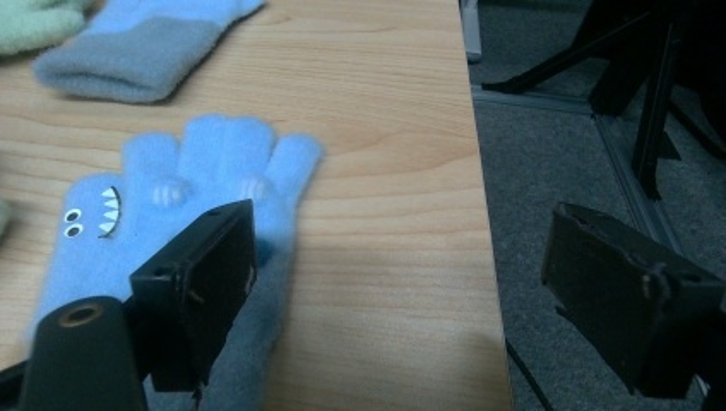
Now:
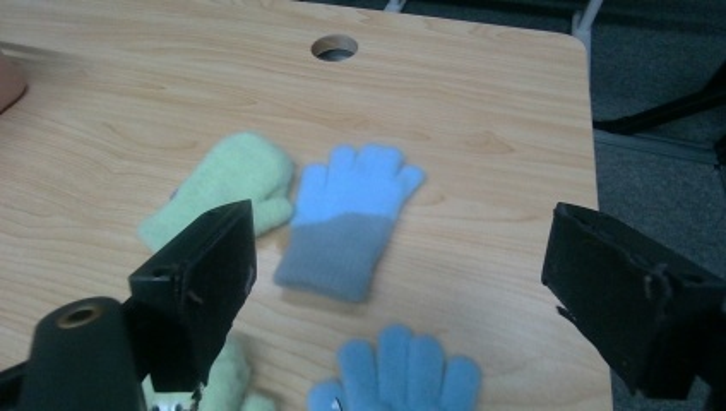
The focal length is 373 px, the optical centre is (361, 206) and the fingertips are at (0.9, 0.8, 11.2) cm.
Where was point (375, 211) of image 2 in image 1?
[197, 17]
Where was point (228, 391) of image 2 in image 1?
out of view
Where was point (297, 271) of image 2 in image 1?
[80, 56]
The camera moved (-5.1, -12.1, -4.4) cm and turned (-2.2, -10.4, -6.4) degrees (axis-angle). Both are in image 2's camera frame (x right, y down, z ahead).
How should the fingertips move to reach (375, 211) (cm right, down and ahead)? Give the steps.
In image 1: (197, 17)
Lens distortion: small
Without the rotation = (197, 17) rotated by (2.2, 10.4, 6.4) degrees = (292, -3)
Disparity in y = -3 - 211 = -214 px
Pixels from centre = -3 - 206 = -209 px
Depth = (focal length * move down - pixels from centre * move ahead) / disparity = (373 * (-12.1) - (-209) * (-4.4)) / (-214) = (-4513.3 - 919.6) / (-214) = -5432.9 / (-214) = 25.4 cm
Right of the camera = (x - centre x) * depth / focal length = (375 - 361) * 25.4 / 373 = 1.0 cm
Down from the camera = (y - centre y) * depth / focal length = (211 - 206) * 25.4 / 373 = 0.3 cm
From the fingertips = (right, down, depth) - fingertips = (1.0, 0.3, 25.4) - (0.9, 0.8, 11.2) = (0.1, -0.5, 14.2) cm
Is that point where the fingertips would close? no
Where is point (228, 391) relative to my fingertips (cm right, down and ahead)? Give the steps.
In image 1: out of view, so can't triangulate
Estimated depth ~ 17.7 cm
Right of the camera ~ -6.4 cm
Down from the camera ~ 8.9 cm
From the fingertips = (right, down, depth) - fingertips = (-6.4, 8.9, 17.7) - (0.9, 0.8, 11.2) = (-7.3, 8.1, 6.5) cm
Is that point where the fingertips would close? no
